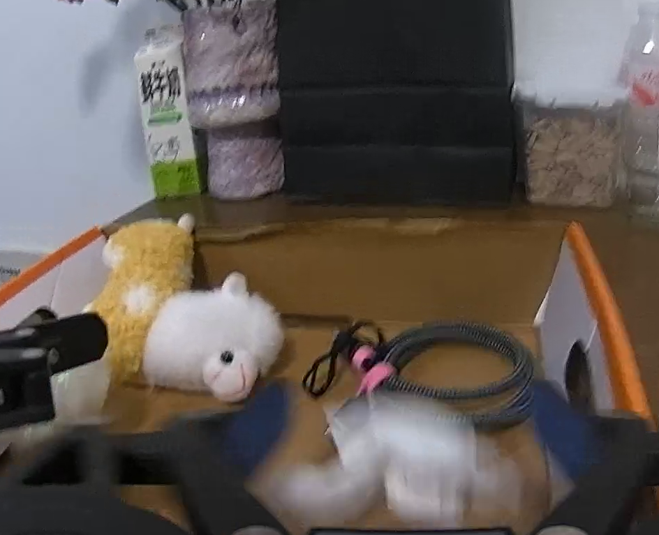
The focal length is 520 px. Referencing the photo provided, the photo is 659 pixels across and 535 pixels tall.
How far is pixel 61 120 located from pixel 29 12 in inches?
9.41

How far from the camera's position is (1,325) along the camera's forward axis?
270 mm

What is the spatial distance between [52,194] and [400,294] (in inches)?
35.98

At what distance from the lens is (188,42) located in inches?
22.58

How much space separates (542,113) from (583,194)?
0.096 meters

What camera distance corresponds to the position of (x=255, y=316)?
280mm

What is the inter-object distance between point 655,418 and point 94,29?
3.049ft

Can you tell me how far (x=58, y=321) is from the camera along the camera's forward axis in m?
0.168

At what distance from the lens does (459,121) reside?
49.7 centimetres

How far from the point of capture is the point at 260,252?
13.20 inches

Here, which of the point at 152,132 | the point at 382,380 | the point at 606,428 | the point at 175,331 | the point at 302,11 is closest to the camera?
the point at 606,428

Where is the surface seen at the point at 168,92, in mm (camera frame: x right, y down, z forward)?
(-219, -228, 640)

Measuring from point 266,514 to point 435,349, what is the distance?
0.797ft

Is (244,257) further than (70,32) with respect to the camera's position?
No

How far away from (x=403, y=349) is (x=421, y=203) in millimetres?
288

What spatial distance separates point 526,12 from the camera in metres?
0.519

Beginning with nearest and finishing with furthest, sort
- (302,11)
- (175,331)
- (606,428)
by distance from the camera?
1. (606,428)
2. (175,331)
3. (302,11)

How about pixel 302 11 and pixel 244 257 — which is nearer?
pixel 244 257

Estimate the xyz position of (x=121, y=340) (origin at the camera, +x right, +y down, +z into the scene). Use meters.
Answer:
(-0.118, 0.040, 0.273)

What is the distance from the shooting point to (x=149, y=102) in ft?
2.126

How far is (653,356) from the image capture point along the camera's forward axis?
25.9 centimetres

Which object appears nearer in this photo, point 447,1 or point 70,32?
point 447,1

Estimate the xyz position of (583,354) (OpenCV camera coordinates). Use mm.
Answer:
(107, 38, 200)
